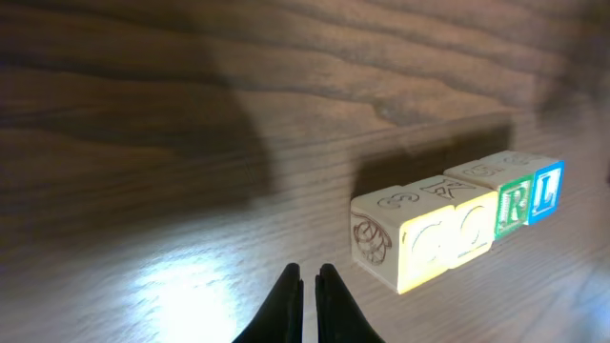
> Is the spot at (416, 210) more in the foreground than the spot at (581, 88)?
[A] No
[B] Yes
B
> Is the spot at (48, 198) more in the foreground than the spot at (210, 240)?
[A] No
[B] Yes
B
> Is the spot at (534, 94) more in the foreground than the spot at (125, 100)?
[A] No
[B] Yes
A
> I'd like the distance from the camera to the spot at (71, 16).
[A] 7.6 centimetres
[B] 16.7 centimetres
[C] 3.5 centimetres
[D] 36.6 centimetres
A
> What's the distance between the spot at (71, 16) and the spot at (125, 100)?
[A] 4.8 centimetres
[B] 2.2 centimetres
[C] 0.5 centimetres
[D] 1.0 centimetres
B
